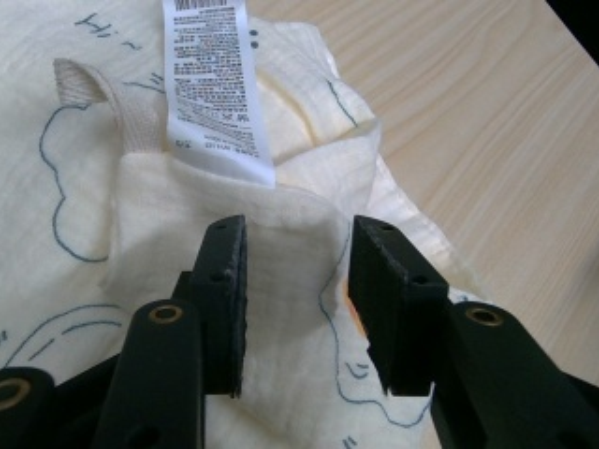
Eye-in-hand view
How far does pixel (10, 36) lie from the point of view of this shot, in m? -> Approximately 0.132 m
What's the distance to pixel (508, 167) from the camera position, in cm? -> Approximately 22.4 cm
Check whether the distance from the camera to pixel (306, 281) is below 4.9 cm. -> No
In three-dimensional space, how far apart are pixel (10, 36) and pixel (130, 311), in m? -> Approximately 0.112 m
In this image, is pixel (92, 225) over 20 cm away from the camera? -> No
